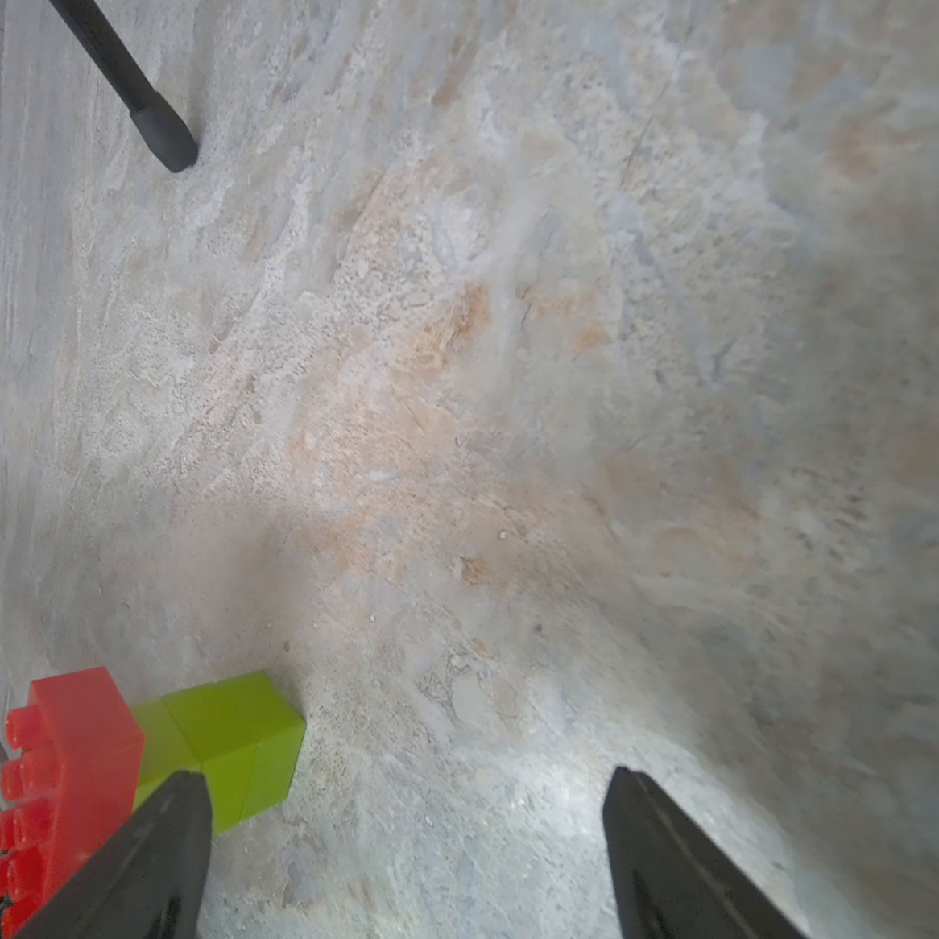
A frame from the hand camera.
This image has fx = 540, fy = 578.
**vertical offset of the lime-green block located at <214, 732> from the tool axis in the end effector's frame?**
down: 2.3 inches

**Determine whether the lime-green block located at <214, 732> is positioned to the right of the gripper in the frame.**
no

